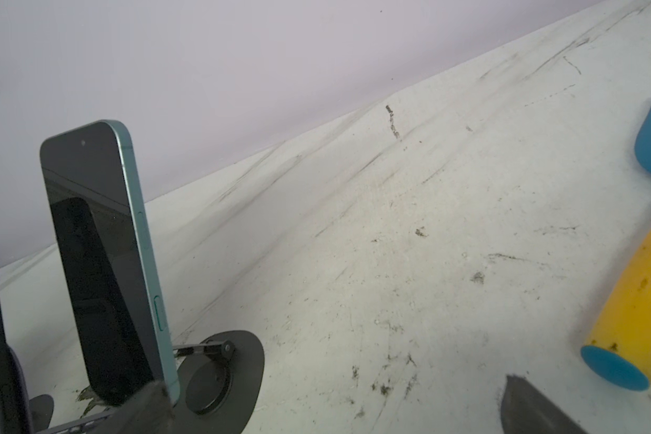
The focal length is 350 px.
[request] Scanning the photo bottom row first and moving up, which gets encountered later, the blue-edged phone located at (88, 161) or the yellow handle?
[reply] The blue-edged phone.
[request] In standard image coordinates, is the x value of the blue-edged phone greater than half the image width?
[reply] No.
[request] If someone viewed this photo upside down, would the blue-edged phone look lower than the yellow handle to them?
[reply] Yes.
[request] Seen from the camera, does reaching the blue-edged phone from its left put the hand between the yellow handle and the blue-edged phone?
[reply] No.
